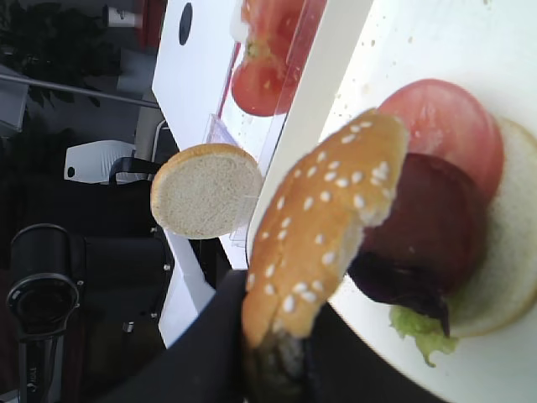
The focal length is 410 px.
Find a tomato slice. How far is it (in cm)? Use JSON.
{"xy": [444, 127], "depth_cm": 15.5}
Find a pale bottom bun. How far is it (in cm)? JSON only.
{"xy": [514, 259], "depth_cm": 14.0}
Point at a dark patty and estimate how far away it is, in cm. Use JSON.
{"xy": [431, 222], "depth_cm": 14.8}
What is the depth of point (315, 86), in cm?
25.2
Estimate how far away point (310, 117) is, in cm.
26.0
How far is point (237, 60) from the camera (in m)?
0.40
